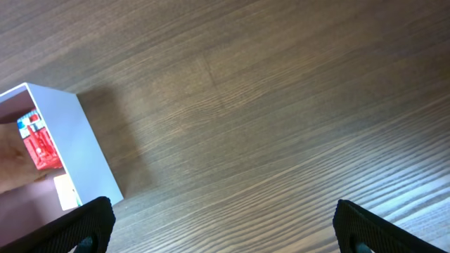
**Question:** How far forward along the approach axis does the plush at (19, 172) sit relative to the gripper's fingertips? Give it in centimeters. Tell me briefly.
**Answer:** Approximately 18.2 cm.

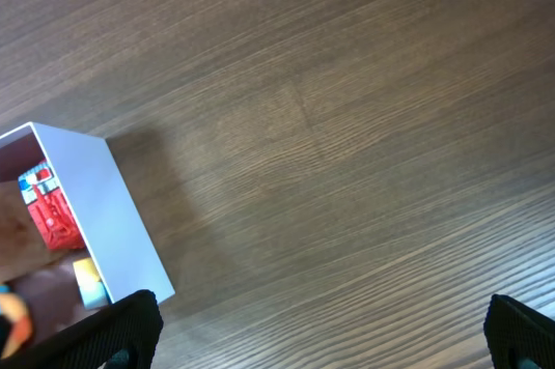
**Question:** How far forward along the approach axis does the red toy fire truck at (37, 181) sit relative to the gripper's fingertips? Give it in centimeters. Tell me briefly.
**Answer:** Approximately 20.1 cm.

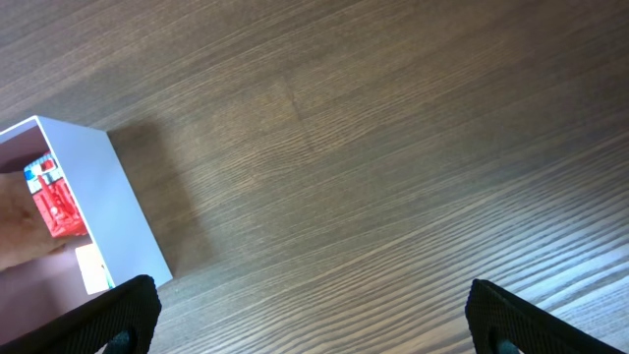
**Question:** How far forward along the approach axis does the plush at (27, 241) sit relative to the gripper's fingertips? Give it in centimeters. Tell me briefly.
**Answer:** Approximately 18.2 cm.

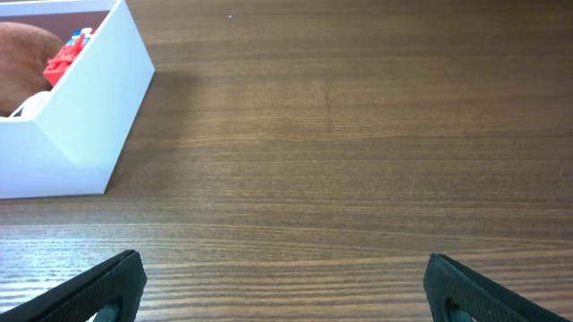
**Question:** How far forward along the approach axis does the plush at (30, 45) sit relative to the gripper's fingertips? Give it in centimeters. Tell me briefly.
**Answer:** Approximately 22.7 cm.

